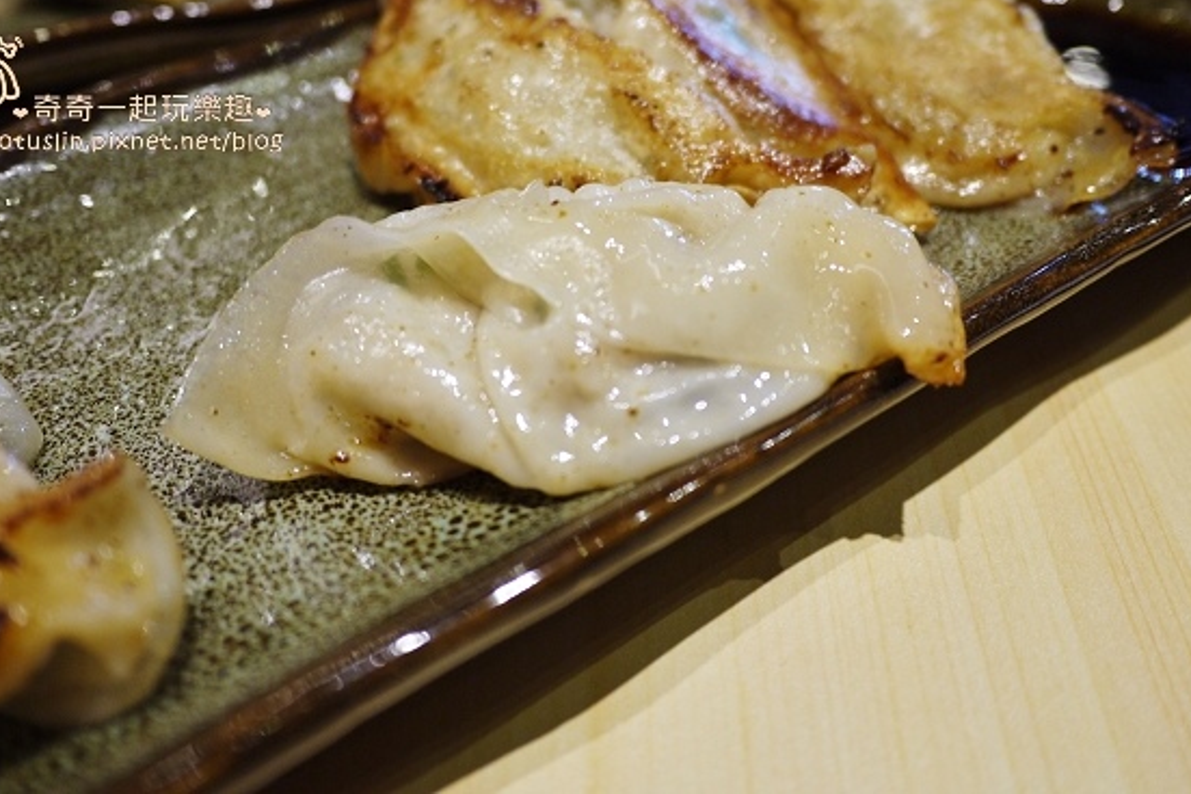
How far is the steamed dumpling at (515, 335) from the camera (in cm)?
13.6
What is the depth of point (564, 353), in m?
0.12
